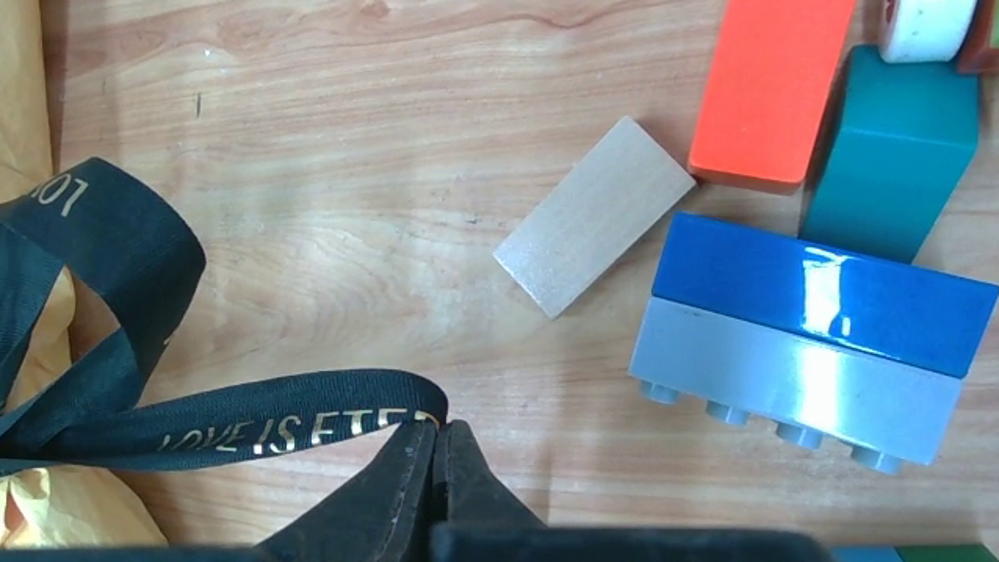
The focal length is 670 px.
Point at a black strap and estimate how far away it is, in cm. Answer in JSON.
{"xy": [91, 224], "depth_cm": 15.0}
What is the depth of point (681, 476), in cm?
18.3
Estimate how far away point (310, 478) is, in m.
0.227
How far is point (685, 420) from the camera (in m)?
0.181
